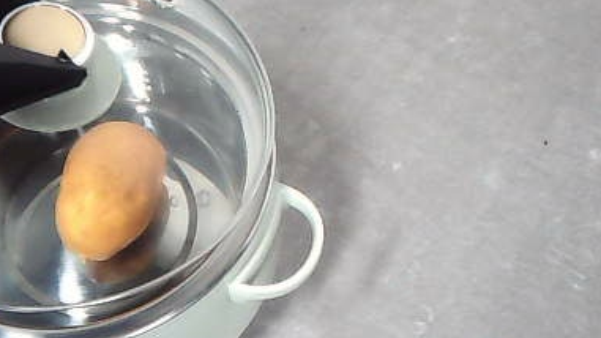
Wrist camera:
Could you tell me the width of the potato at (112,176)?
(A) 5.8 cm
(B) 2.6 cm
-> A
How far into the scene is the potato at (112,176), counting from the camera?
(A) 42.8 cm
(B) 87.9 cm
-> A
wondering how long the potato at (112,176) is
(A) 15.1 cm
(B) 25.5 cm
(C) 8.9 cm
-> C
